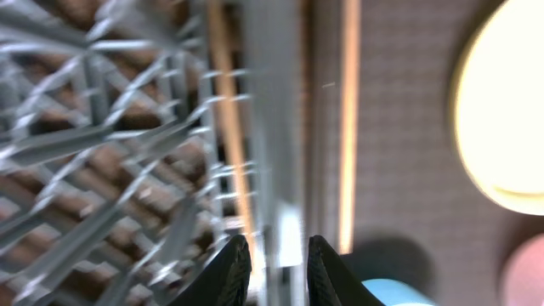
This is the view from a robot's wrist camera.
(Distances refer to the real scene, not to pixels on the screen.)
- how far is it pixel (80, 102) to pixel (405, 212)
- 252 mm.
- i need the depth for pixel (304, 59)
- 192 mm.
- Range to pixel (405, 212)?
- 229 mm.
- Compute the depth of pixel (25, 132) in camera coordinates.
- 171 mm.
- What's the depth to pixel (473, 115)?
- 215 mm.
- Given 100 mm, is pixel (80, 102) nearer the camera than that?
- No.
- Tell me how far into the scene pixel (229, 185) sits, measured from the camera.
- 195 mm.
